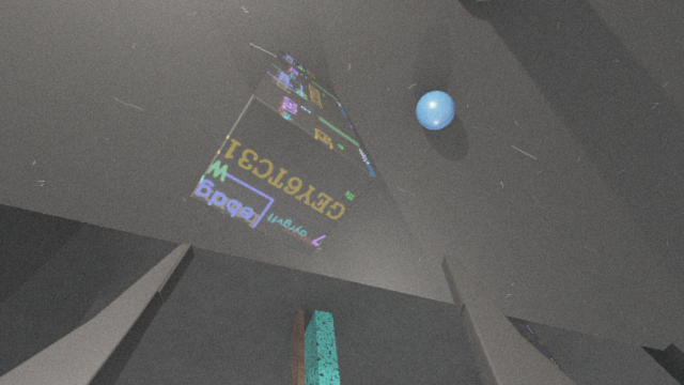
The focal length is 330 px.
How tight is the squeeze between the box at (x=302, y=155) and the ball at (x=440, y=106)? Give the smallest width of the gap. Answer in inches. 3.7
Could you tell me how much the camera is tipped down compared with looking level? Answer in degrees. 62
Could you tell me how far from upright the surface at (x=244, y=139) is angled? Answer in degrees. 90
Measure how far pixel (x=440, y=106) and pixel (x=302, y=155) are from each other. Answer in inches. 9.8
